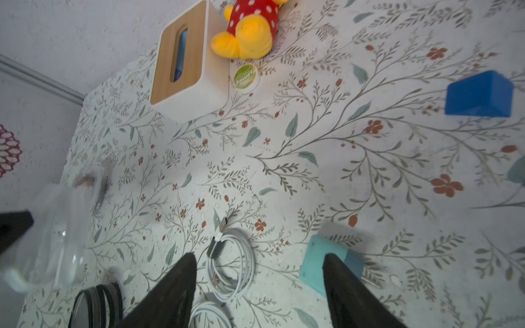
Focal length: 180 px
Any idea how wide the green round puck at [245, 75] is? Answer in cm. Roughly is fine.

4

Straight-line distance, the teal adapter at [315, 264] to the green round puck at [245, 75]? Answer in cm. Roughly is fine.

26

